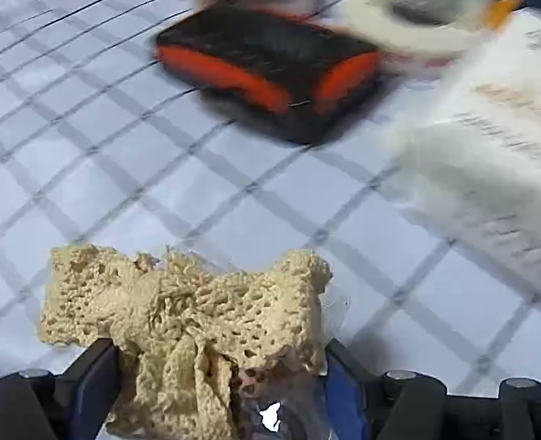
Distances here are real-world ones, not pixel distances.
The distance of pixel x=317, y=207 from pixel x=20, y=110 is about 193 millimetres.
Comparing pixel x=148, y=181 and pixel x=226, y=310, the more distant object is pixel x=148, y=181.
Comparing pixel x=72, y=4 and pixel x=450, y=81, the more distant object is pixel x=72, y=4.
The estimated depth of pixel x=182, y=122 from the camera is 271 millimetres.
